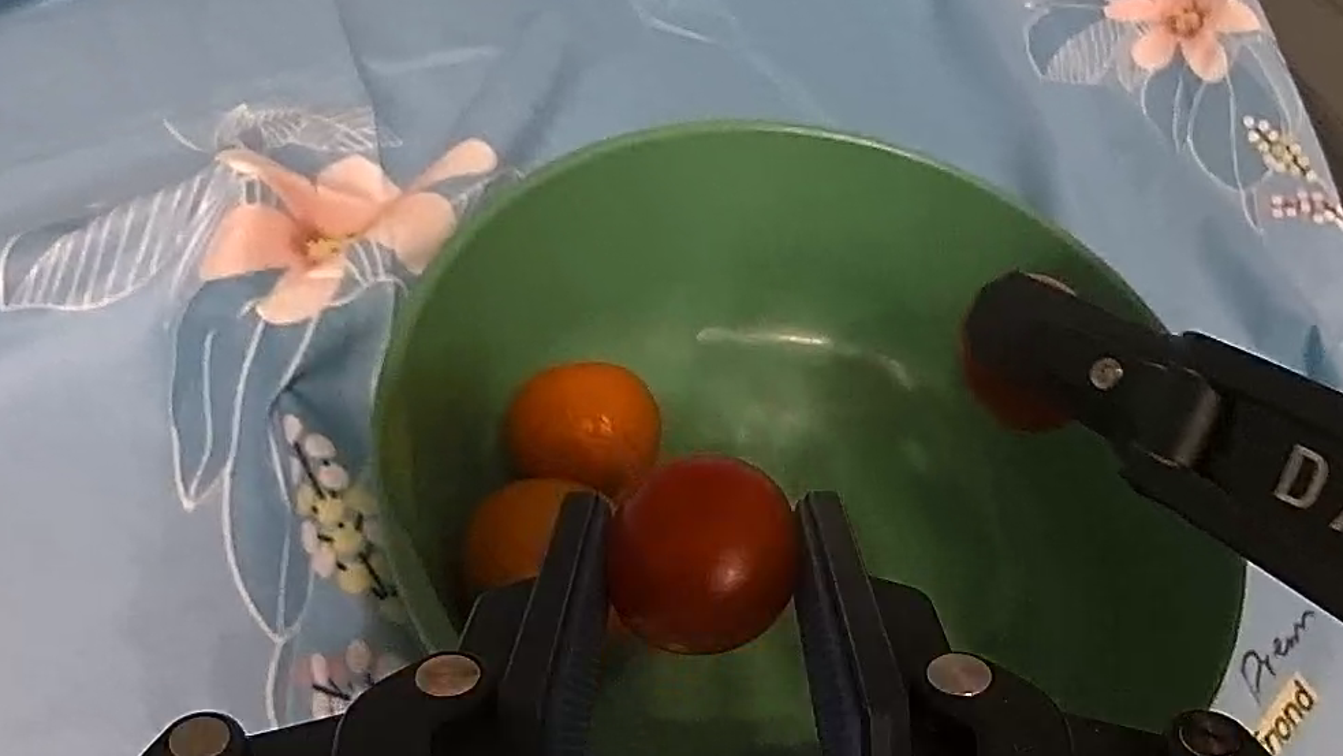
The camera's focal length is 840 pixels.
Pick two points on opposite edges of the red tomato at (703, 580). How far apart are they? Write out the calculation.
Physical size ≈ 2.8 cm
Opposite edges: (703, 455), (703, 652)
Size in pixels = 652 - 455 = 197 px
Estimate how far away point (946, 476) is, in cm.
25.7
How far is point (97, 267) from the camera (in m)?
0.221
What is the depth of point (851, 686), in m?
0.080
